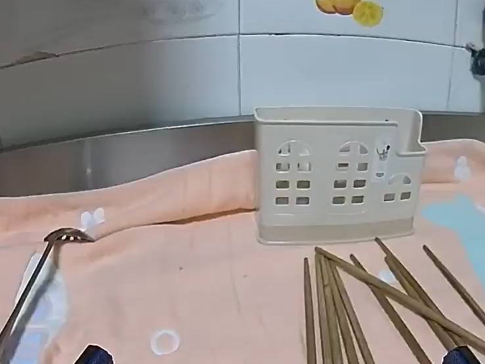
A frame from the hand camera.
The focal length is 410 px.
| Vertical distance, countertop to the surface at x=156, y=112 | 12.6 cm |
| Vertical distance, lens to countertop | 24.2 cm |
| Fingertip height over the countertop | 14.5 cm |
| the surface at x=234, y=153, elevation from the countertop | 7.1 cm |
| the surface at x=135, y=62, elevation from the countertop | 19.3 cm |
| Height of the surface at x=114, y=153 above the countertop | 8.6 cm |
